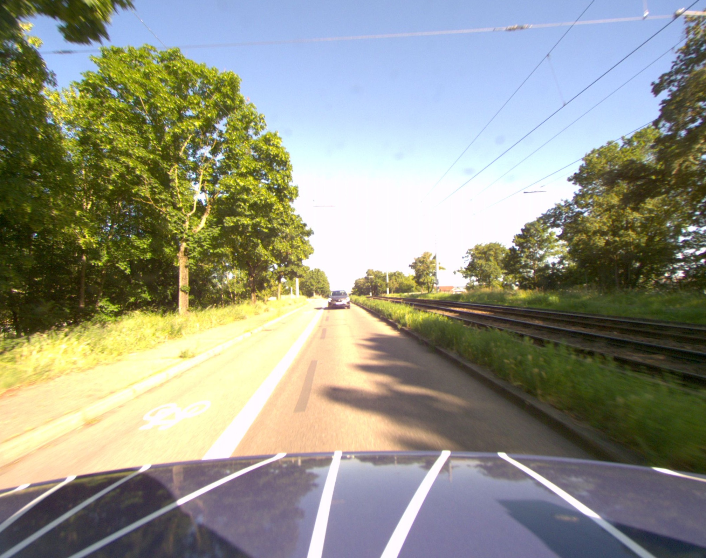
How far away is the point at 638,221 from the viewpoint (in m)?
29.1

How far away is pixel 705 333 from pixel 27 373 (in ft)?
50.4

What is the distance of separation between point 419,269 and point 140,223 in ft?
165

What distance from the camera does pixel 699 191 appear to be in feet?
49.0

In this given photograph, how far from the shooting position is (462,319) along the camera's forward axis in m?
14.3

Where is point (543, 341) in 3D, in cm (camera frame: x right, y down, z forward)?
(505, 168, 868)

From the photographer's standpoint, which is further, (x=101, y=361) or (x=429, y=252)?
(x=429, y=252)

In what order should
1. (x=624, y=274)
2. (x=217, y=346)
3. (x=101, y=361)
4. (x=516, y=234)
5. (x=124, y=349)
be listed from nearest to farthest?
(x=101, y=361) < (x=124, y=349) < (x=217, y=346) < (x=624, y=274) < (x=516, y=234)

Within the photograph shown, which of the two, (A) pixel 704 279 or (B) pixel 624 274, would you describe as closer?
(A) pixel 704 279

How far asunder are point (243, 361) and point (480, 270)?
177 ft

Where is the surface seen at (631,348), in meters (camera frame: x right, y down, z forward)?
(5.80, 1.47, 6.91)

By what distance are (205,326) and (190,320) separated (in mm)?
638

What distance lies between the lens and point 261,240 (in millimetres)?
16861

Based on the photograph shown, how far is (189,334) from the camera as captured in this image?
11259 mm

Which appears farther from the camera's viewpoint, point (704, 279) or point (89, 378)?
point (704, 279)

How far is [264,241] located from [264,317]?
15.7ft

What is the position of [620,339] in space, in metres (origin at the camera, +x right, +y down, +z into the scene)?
(7.07, 1.61, 8.77)

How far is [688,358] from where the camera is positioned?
247 inches

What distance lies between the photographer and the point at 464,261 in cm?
6245

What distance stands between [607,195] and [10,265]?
3453cm

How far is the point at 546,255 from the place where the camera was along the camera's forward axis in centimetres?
3866

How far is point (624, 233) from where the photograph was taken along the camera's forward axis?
27102mm

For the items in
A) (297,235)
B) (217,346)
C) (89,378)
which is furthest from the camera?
(297,235)
